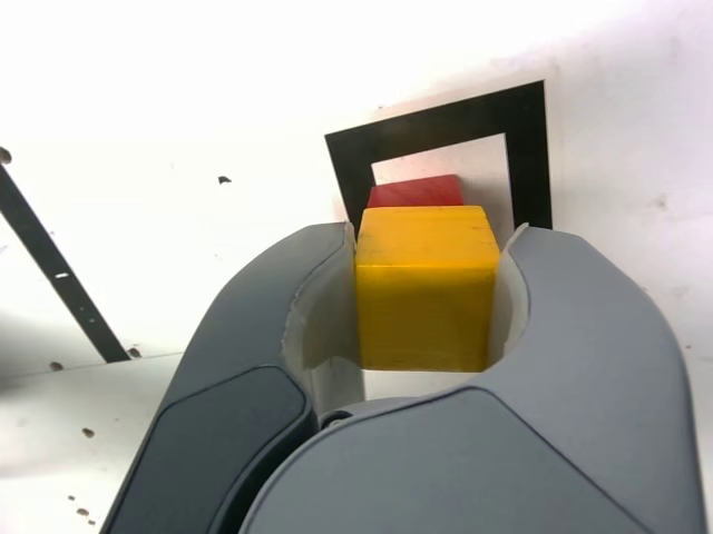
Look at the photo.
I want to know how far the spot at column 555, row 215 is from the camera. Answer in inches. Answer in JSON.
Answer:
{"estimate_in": 8.3}
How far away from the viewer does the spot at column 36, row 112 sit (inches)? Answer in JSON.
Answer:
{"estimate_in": 8.3}
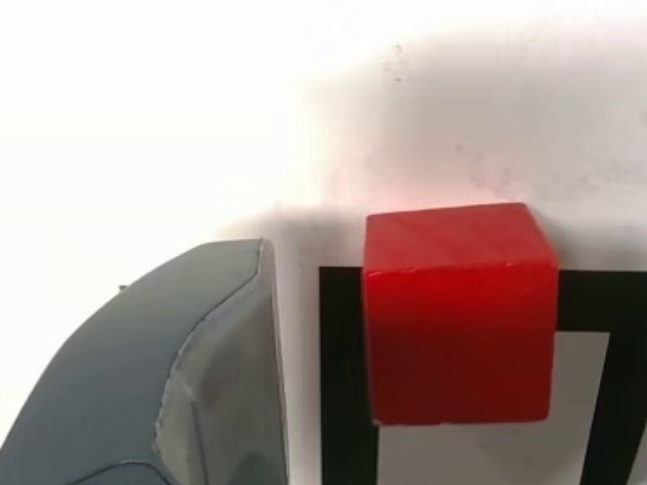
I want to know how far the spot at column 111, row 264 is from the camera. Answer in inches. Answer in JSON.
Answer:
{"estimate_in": 7.6}
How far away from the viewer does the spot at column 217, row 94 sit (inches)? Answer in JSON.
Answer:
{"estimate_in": 6.9}
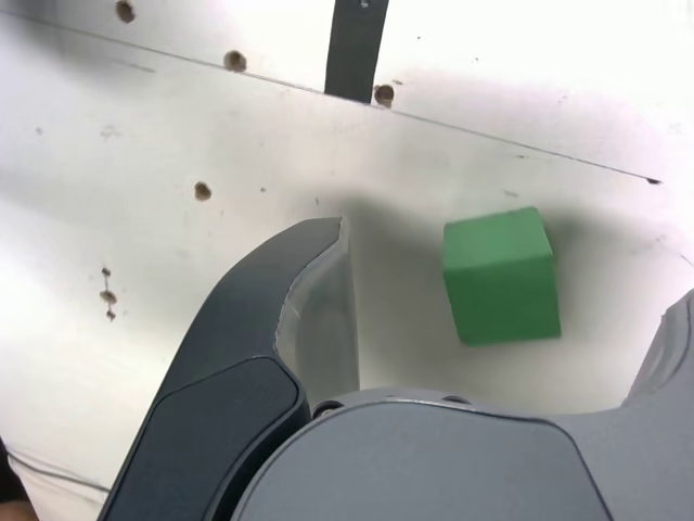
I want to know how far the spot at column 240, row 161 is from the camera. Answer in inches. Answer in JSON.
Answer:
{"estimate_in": 8.0}
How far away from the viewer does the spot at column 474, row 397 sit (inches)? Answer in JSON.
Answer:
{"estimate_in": 9.8}
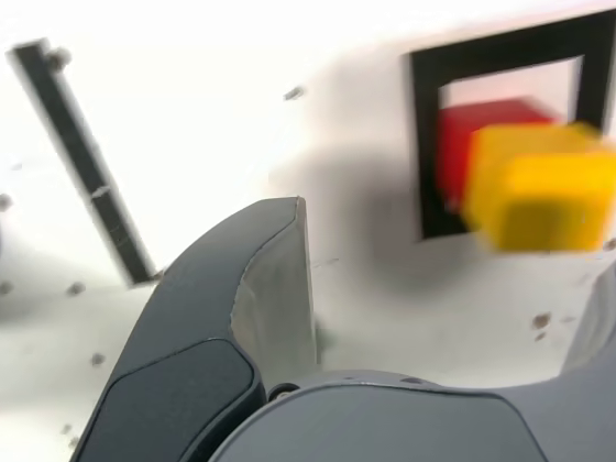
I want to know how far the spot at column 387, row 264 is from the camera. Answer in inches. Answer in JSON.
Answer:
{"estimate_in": 10.5}
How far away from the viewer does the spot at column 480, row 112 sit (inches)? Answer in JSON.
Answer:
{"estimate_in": 8.1}
